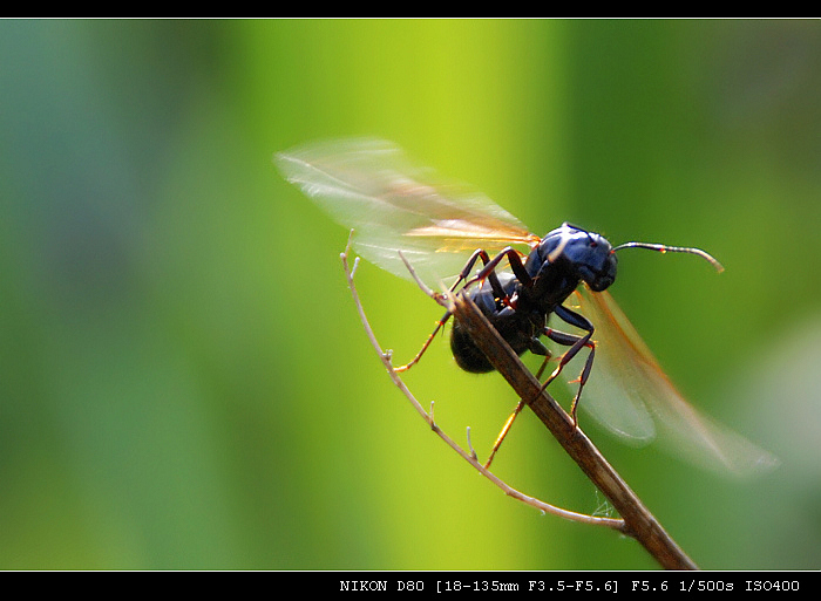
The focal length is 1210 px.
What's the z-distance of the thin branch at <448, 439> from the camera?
78 mm

